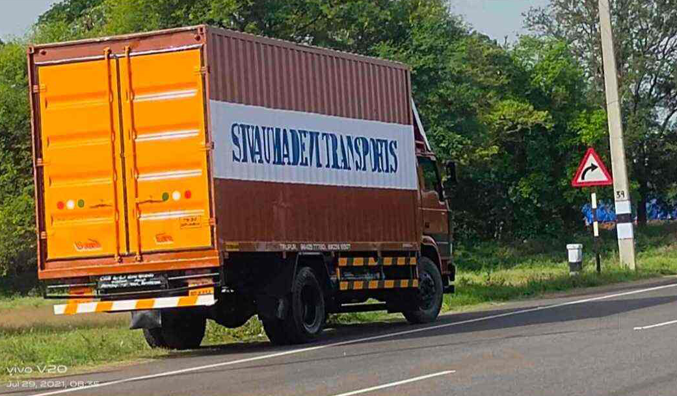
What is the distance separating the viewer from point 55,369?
15.7 m

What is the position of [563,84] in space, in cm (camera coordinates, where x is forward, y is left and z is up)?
(5878, -1045, 530)

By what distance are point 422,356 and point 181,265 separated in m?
3.31

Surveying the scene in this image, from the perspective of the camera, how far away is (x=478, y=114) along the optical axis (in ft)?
166

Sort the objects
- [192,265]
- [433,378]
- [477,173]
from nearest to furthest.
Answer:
[433,378]
[192,265]
[477,173]

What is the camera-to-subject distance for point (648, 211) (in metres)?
73.3

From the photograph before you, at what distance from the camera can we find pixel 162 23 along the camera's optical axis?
66.9 feet

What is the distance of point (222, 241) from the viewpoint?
15872 millimetres

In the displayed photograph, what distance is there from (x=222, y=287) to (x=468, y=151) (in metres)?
32.7

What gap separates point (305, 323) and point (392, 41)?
2144 centimetres

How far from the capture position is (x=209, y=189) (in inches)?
623

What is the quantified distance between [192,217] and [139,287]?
1.18m

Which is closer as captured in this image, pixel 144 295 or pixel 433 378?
pixel 433 378

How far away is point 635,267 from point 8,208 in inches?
823

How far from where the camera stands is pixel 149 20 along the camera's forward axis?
68.6 feet

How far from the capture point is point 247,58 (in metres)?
16.8

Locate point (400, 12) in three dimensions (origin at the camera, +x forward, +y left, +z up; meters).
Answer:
(32.90, -1.62, 4.84)

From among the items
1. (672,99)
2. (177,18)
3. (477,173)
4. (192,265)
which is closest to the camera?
(192,265)

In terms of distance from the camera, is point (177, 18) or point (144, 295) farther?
point (177, 18)

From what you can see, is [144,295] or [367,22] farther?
[367,22]

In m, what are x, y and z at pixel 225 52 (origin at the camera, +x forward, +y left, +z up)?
(16.36, 1.45, 1.89)

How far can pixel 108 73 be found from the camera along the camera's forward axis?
1638 centimetres

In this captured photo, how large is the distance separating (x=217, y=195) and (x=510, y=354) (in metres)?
4.17
